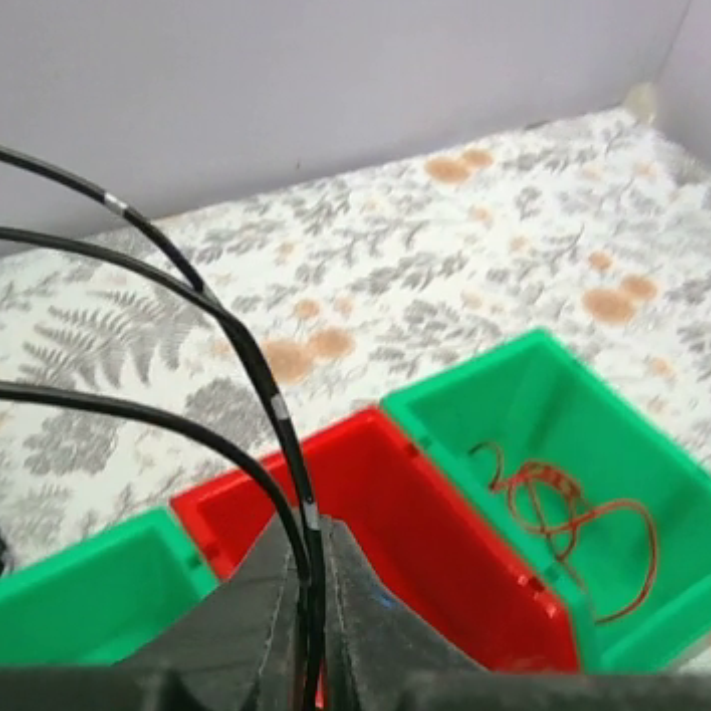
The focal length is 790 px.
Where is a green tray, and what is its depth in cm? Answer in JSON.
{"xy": [529, 398], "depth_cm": 47.3}
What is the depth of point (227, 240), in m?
0.610
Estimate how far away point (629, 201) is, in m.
0.701
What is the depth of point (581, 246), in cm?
65.0
